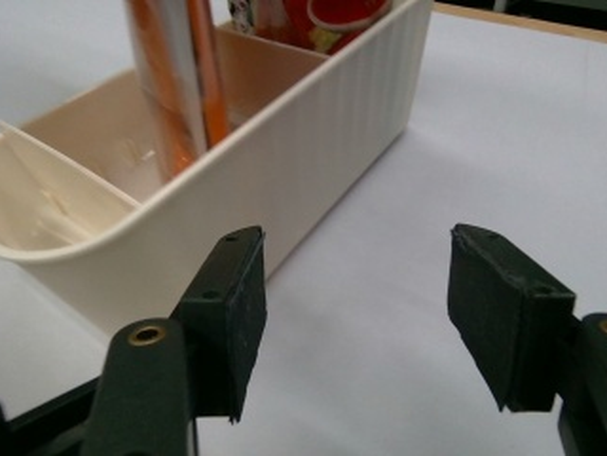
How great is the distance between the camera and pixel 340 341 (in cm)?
17.5

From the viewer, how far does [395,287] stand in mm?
191

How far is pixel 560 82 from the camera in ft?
0.97

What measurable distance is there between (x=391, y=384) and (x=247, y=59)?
0.636 ft

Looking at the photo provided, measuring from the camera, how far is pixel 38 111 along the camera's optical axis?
32.3cm

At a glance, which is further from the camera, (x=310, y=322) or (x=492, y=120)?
(x=492, y=120)

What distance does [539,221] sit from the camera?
0.21 meters

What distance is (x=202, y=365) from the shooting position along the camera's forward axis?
0.237ft

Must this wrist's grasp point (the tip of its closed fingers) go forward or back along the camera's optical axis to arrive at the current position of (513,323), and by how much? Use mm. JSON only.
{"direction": "back", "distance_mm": 41}

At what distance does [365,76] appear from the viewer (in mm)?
176

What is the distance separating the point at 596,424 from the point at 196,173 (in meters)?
0.10

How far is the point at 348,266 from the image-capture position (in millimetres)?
201

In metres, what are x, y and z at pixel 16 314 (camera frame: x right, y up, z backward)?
(-0.134, -0.040, -0.198)

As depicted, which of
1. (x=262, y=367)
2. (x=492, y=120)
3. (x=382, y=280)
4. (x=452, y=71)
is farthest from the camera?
(x=452, y=71)

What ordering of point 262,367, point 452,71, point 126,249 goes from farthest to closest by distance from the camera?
point 452,71, point 262,367, point 126,249

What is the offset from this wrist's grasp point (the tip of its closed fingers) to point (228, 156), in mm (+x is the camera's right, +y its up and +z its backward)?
(-36, 28, -11)

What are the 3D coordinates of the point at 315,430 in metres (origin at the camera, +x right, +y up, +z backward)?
(0.005, -0.075, -0.153)

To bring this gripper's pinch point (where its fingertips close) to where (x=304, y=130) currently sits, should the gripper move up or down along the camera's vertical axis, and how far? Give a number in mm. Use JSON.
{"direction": "up", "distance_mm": 43}

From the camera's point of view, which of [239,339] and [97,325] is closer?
[239,339]

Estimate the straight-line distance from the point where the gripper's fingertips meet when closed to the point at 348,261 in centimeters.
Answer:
9.1

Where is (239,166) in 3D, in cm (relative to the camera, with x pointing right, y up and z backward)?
(-2.0, 1.9, -13.0)

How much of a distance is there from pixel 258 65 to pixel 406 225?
0.415 feet

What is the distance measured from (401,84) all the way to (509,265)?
165 millimetres

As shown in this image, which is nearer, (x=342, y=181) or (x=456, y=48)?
(x=342, y=181)

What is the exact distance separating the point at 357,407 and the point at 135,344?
11.5 centimetres

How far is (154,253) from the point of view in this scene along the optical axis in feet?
0.38

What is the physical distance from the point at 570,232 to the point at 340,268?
0.12 m
